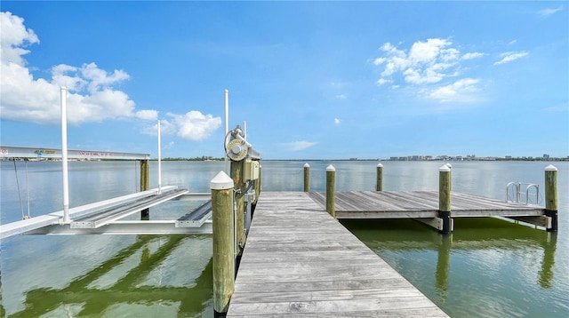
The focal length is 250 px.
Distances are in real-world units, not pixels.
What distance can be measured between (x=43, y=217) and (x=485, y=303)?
7872 mm

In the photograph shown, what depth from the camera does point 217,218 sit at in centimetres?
274

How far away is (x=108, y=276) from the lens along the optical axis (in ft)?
17.5

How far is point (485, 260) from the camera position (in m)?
5.84

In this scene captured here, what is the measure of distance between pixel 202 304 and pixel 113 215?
2441mm

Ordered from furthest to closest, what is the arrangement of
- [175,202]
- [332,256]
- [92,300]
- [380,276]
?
1. [175,202]
2. [92,300]
3. [332,256]
4. [380,276]

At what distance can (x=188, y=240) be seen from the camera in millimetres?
7711

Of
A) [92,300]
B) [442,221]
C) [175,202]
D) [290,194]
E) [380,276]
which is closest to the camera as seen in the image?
[380,276]

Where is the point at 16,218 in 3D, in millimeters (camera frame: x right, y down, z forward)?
(-10487, 2313, 9664)

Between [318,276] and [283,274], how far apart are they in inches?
17.9

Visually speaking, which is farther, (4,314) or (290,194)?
(290,194)

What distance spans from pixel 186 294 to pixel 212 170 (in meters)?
47.1

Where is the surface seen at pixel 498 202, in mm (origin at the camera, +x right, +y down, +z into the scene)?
(7263, 1495, 8391)

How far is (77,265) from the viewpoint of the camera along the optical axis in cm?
584

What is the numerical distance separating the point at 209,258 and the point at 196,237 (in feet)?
6.05

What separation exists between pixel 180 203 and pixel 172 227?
9322mm

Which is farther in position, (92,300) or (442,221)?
(442,221)

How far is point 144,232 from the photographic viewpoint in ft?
15.4

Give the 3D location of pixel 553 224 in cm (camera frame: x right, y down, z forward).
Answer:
(811, 197, 745)

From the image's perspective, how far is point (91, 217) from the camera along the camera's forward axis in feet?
15.5

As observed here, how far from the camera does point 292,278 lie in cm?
310

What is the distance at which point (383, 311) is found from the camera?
97.1 inches

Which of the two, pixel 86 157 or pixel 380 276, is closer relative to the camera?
pixel 380 276
